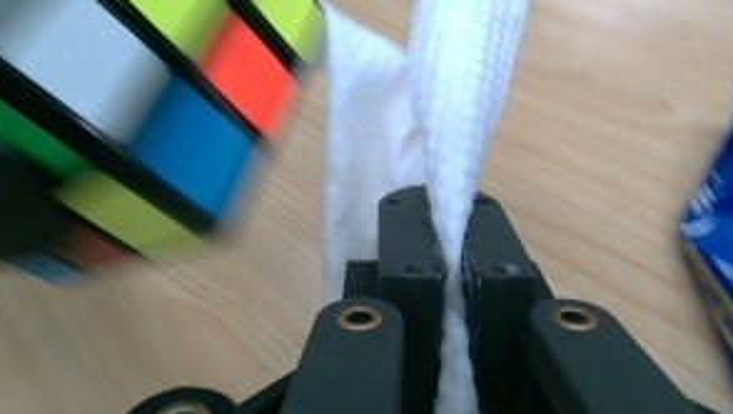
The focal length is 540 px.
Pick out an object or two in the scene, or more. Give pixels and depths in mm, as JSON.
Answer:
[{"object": "white wet wipe", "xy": [462, 63], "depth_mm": 122}]

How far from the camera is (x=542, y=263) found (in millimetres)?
205

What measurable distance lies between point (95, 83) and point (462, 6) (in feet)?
0.30

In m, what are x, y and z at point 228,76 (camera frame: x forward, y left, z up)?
(0.071, 0.018, 0.017)

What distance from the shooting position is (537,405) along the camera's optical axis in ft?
0.26

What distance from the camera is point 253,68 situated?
7.4 centimetres

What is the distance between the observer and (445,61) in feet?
0.40

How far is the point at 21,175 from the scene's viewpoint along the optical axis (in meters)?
0.06

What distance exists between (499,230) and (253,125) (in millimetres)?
53

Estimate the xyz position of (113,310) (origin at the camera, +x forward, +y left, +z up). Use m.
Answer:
(0.219, 0.100, -0.041)

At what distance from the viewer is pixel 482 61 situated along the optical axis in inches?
4.81

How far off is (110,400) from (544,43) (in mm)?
273

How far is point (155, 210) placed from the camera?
6.6cm

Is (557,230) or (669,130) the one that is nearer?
(557,230)

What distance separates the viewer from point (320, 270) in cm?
21.8

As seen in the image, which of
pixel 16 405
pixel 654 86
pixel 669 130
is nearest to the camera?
pixel 16 405

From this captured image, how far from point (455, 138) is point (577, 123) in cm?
16.4

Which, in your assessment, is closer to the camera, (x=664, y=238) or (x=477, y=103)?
(x=477, y=103)
